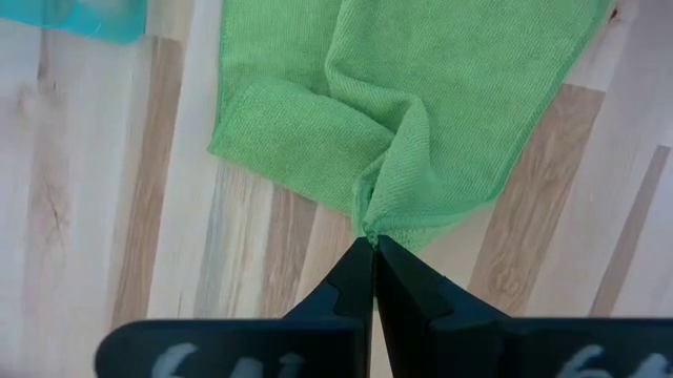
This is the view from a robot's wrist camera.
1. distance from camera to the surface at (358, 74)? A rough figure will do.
251 mm
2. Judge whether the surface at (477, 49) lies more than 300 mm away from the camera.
no
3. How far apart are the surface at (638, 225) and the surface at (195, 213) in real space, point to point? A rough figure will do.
344 mm
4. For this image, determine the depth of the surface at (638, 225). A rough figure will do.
244 mm
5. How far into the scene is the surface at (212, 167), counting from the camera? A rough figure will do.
282 mm
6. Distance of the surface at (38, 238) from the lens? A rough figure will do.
318 mm
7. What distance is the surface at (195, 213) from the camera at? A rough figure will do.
291 mm
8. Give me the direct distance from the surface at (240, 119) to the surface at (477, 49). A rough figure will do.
178 mm
